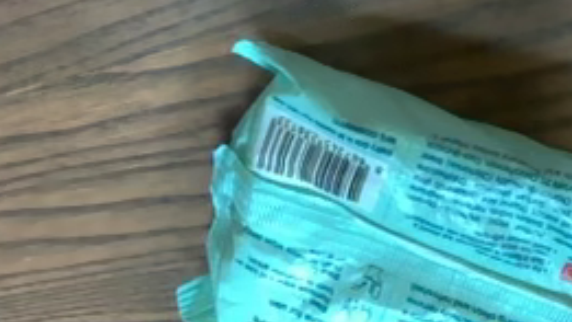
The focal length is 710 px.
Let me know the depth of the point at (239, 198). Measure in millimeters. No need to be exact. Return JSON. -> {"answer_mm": 161}
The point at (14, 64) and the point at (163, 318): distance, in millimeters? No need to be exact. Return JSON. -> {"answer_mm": 82}
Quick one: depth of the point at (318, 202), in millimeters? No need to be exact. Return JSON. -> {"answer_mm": 151}
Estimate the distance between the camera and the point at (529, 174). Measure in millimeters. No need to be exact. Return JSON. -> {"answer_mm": 137}
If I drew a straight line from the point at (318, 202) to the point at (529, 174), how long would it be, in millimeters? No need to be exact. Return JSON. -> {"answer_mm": 43}
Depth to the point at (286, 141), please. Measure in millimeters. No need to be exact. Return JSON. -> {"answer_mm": 149}
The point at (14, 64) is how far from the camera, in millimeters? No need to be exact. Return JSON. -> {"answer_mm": 186}
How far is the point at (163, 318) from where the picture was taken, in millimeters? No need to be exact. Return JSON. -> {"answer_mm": 206}
